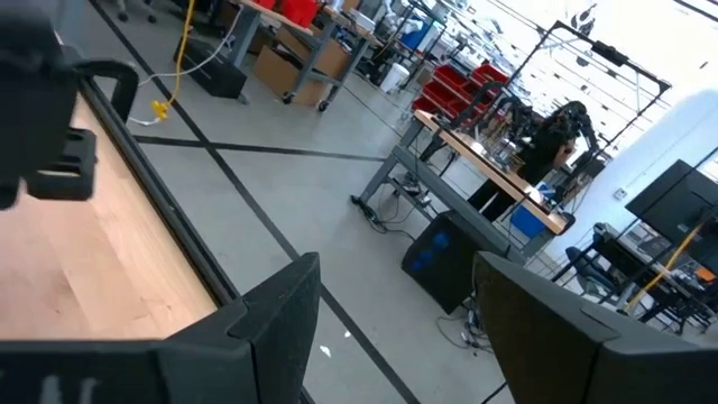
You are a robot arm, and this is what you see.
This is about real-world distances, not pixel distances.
<question>How far from pixel (84, 99) is pixel (627, 156)? No need to be exact.</question>
<answer>Approx. 14 feet.</answer>
<question>How far from pixel (640, 83) is pixel (236, 47)? No need to be exact.</question>
<answer>Approx. 11 feet.</answer>
<question>How far from pixel (52, 73) is pixel (693, 314)? No need to be exact.</question>
<answer>Approx. 9 feet.</answer>
<question>camera to pixel (693, 314) distance pls
No need to be exact.</question>
<answer>Approx. 6 feet.</answer>
<question>I'd like the distance from the camera to pixel (627, 156). No need to be exact.</question>
<answer>Approx. 12 feet.</answer>
